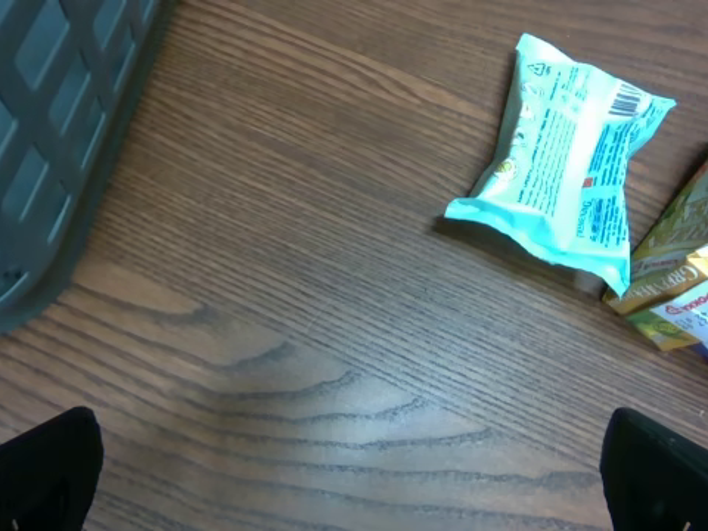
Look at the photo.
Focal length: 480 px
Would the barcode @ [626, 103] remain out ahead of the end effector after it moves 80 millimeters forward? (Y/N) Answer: Y
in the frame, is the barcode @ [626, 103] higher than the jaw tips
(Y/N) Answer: Y
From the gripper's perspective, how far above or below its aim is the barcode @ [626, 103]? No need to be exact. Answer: Up: 41 millimeters
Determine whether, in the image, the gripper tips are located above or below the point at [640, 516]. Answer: Above
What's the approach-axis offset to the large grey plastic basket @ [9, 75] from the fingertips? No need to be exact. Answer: About 60 millimeters
